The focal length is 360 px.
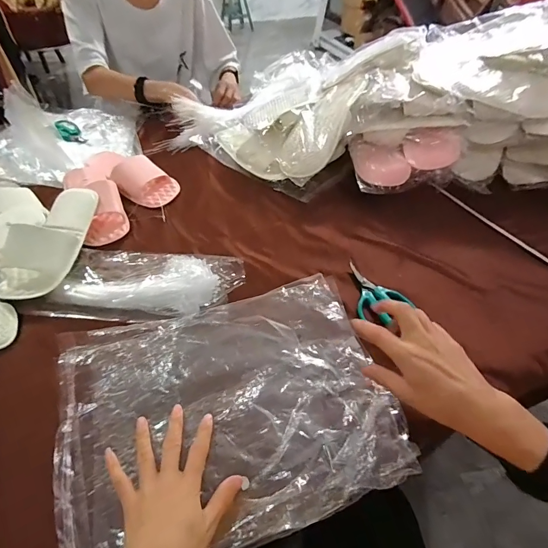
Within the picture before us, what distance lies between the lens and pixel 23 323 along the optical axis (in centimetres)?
50.1

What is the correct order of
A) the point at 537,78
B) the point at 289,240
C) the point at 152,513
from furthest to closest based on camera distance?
1. the point at 537,78
2. the point at 289,240
3. the point at 152,513

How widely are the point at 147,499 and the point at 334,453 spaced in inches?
7.85

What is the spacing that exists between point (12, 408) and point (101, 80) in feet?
2.683

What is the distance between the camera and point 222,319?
1.612 feet

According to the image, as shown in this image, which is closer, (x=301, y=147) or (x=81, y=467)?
(x=81, y=467)

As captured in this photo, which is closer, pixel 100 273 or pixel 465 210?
pixel 100 273

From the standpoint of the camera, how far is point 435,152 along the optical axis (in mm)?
707

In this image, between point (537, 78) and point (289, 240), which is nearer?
point (289, 240)

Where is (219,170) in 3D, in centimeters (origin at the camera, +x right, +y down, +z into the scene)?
(-12.2, -22.6, 80.3)

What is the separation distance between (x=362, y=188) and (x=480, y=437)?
1.617 feet

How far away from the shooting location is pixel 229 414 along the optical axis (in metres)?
0.416

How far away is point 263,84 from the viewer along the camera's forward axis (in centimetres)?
107.9

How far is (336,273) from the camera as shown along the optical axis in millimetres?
606

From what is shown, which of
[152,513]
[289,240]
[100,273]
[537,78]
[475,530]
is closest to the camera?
[152,513]

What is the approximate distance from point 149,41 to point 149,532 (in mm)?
1189

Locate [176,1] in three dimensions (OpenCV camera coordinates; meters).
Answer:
(-0.272, -0.751, 1.030)

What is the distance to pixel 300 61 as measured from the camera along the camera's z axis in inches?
43.52

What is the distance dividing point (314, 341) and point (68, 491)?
327 millimetres

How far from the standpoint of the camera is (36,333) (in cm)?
49.9

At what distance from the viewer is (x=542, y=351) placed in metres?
0.488

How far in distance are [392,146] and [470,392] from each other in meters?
0.560

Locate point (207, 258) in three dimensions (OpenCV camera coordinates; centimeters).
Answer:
(-10.6, -2.3, 56.4)
